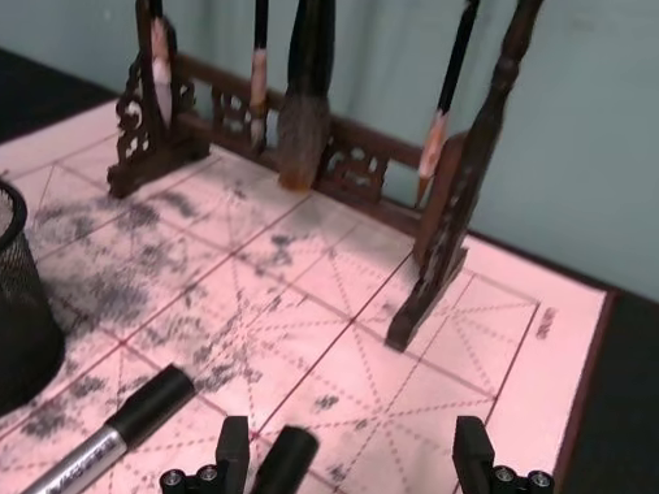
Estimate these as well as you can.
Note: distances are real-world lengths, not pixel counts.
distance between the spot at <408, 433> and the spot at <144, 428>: 13.6 centimeters
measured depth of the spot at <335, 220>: 41.1 centimeters
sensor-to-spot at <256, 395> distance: 27.9 centimeters
